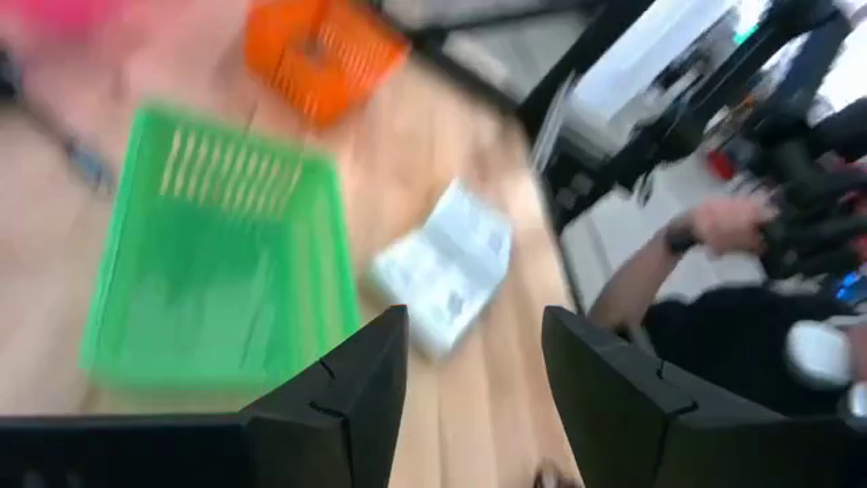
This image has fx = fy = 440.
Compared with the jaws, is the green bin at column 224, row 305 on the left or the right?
left

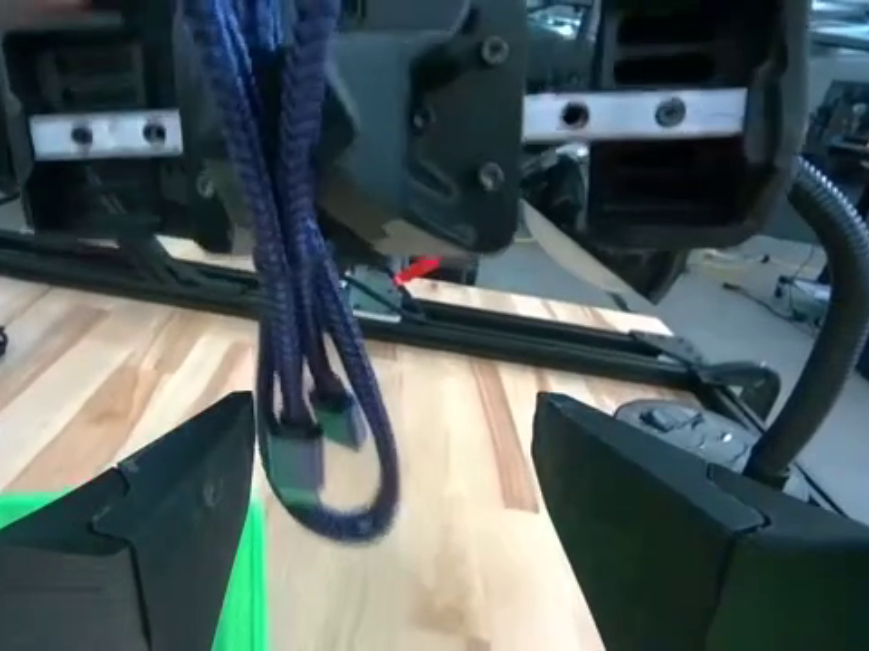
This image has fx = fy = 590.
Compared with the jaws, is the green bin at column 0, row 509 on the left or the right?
left

